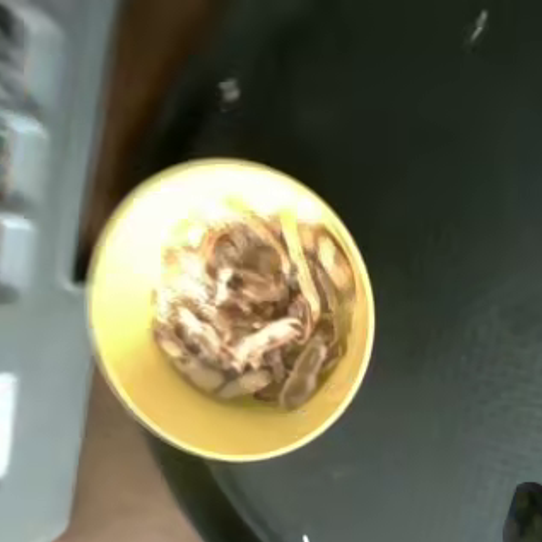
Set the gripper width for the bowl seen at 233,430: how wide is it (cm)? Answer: 12.0 cm.
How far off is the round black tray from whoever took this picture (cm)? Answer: 22.2 cm.
